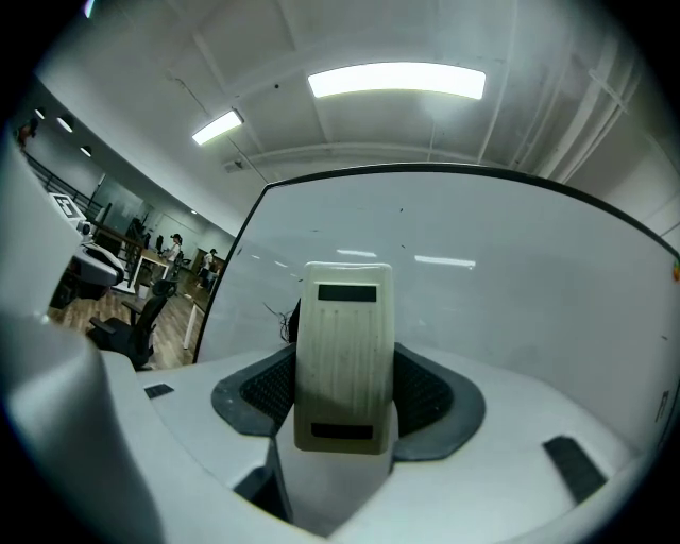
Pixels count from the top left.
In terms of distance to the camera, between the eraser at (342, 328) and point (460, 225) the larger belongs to point (460, 225).
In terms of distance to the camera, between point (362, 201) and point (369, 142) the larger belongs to point (369, 142).
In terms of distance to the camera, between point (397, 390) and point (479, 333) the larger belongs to point (479, 333).
